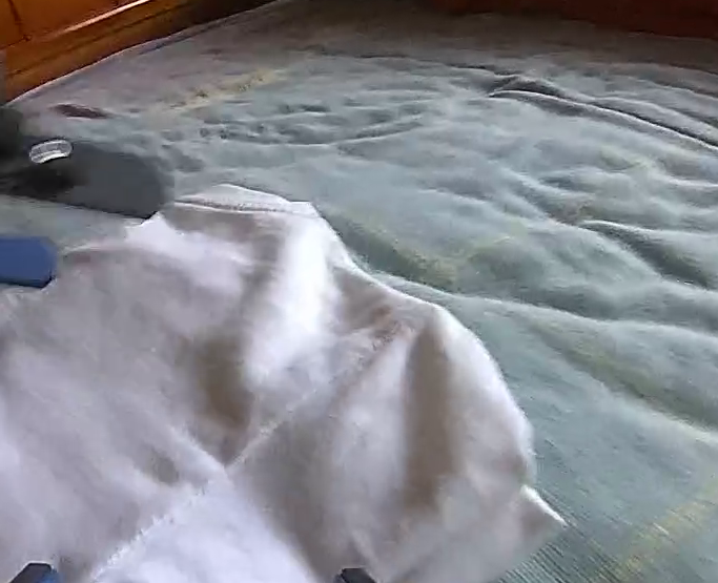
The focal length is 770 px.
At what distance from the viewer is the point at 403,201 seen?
0.40 meters

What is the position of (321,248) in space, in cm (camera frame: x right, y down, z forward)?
(-1.4, -1.6, 30.1)

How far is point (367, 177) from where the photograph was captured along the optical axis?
0.43m

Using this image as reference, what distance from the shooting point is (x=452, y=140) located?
1.528ft

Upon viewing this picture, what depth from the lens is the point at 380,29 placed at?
2.495 feet

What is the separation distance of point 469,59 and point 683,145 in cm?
24.3

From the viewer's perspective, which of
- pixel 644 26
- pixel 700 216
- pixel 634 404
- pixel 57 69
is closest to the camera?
pixel 634 404

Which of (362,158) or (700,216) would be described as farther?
(362,158)

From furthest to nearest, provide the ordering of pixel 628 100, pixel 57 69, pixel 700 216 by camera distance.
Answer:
pixel 57 69, pixel 628 100, pixel 700 216

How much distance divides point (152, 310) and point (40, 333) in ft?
0.15

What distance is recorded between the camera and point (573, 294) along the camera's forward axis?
0.31 m

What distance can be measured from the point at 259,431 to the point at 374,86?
0.42 meters

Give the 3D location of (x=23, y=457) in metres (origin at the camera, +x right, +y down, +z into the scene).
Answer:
(-0.103, 0.050, 0.222)

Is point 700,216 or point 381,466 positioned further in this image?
point 700,216

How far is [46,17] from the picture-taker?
82.5 cm

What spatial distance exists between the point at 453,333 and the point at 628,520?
74mm

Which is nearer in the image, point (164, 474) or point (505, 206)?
point (164, 474)

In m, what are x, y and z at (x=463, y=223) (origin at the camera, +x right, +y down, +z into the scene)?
(0.050, -0.033, 0.369)

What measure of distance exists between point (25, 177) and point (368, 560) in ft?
0.41

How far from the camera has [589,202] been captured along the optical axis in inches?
14.90

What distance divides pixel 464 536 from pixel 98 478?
103mm

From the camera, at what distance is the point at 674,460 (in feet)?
0.74

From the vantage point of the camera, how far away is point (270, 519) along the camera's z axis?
0.19 metres
